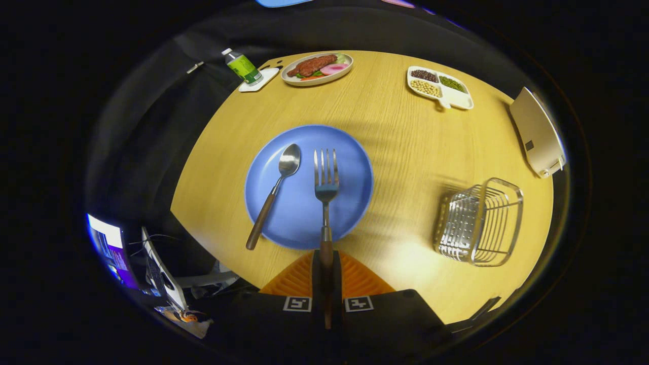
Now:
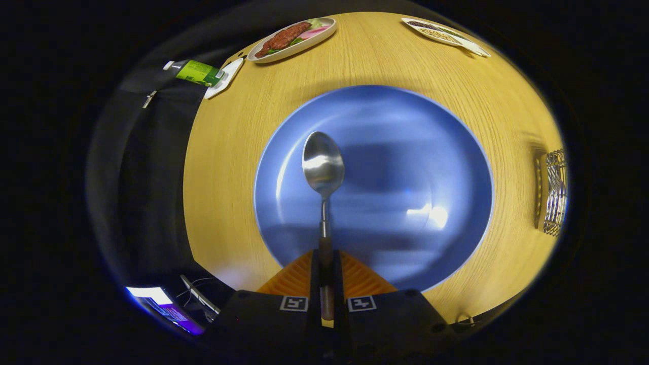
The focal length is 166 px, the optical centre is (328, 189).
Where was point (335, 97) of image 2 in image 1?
[310, 128]
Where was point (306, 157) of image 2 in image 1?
[282, 155]
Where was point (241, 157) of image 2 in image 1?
[247, 144]
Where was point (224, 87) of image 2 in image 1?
[256, 89]
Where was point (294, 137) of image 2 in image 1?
[281, 143]
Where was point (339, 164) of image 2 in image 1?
[296, 164]
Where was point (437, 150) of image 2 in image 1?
[349, 169]
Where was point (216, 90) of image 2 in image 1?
[249, 88]
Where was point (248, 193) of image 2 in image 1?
[242, 167]
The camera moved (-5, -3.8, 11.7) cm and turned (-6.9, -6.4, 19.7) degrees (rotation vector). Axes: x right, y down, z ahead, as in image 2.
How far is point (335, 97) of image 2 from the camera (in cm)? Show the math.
In image 1: (310, 128)
Lens distortion: too large to triangulate
Estimated depth ~ 12.5 cm
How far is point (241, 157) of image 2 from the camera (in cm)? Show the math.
In image 1: (247, 144)
Lens distortion: too large to triangulate
Estimated depth ~ 20.5 cm
